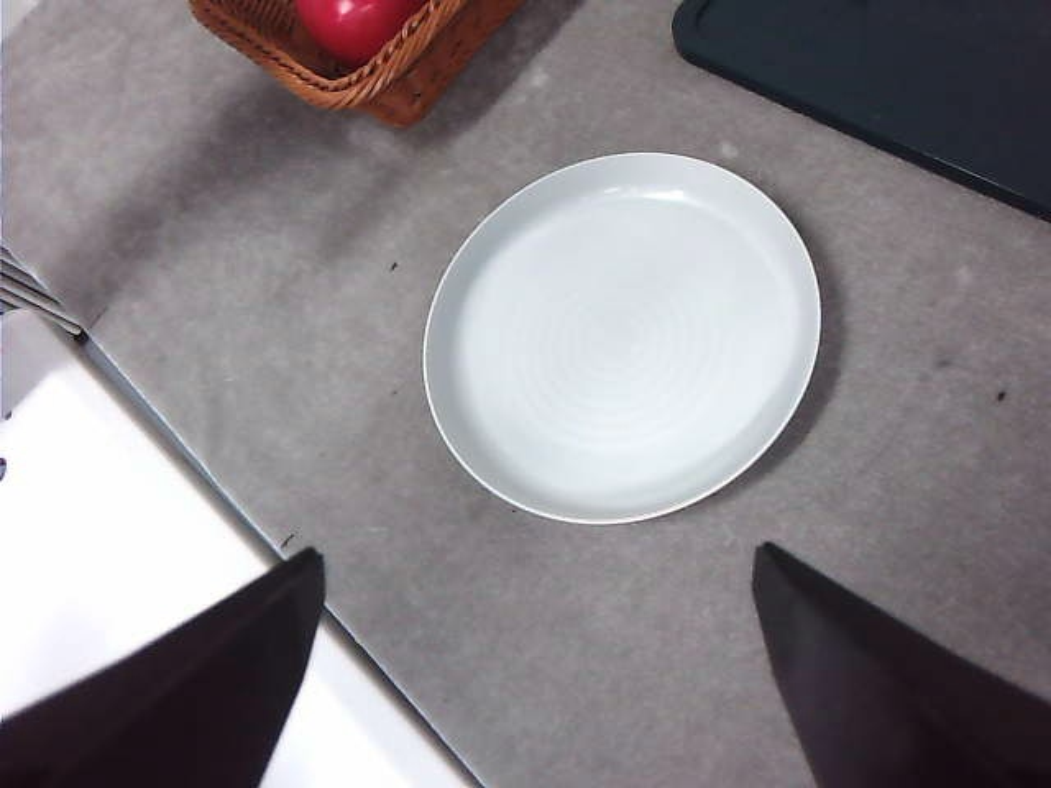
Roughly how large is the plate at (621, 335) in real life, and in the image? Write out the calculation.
True size ≈ 18.5 cm
Edges: (428, 402), (813, 274)
Size in pixels = sqrt((813 - 428)^2 + (402 - 274)^2) = 406 px
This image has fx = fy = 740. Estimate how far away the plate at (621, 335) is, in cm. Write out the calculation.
Distance = focal length * true size / size in pixels = 740 * 18.5 / 406 = 33.7 cm
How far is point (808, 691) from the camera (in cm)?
10.2
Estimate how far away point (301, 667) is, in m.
0.11
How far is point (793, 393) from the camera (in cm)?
30.8
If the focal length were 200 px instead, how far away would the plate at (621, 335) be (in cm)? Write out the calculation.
Distance = focal length * true size / size in pixels = 200 * 18.5 / 406 = 9.1 cm
